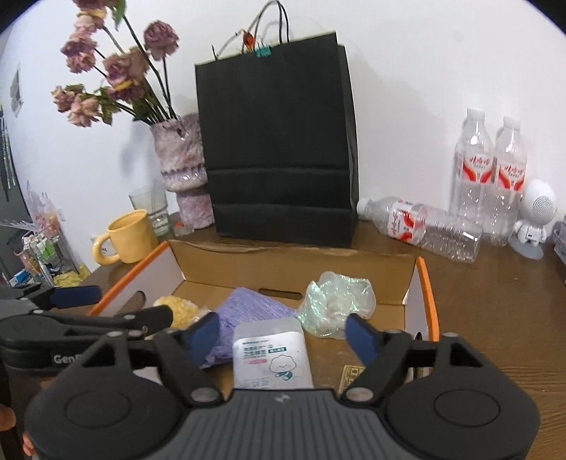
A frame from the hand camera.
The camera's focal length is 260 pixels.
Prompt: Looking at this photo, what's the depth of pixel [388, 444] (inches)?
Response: 1.5

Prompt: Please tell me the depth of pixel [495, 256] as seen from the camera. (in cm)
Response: 33.5

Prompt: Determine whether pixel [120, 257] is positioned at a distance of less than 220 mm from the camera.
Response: no

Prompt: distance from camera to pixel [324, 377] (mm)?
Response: 228

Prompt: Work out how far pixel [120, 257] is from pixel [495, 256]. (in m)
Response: 0.703

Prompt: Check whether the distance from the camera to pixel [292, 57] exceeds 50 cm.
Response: no

